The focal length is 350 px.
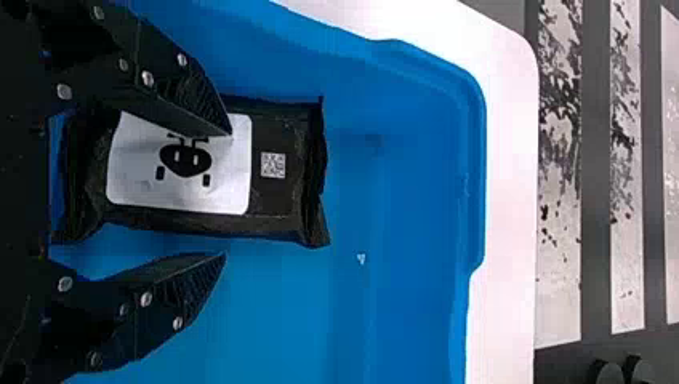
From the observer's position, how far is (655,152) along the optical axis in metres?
2.325

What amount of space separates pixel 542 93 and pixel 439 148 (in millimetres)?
1795

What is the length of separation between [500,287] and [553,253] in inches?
64.45

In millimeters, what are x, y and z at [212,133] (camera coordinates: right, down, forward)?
(-67, -30, 182)

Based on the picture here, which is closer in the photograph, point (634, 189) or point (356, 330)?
point (356, 330)

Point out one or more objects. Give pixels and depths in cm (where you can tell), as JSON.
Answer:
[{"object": "white label", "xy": [184, 192]}, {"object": "small square code", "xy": [273, 164], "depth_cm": 19.8}]

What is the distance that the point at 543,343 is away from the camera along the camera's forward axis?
160.8 cm

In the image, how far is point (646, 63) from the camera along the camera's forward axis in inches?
90.90

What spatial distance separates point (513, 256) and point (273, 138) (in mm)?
266

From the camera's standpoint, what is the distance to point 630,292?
2.056 m

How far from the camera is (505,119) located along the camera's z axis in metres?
0.345

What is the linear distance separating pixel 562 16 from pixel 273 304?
2.257 meters

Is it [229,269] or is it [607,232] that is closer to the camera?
[229,269]

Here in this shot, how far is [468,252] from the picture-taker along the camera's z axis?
206 millimetres

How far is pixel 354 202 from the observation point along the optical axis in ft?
0.841

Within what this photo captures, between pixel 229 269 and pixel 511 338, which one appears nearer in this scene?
pixel 229 269

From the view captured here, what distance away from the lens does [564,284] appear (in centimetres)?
171.5

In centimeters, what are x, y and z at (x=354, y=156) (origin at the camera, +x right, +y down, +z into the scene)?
(1.1, -2.6, 26.1)
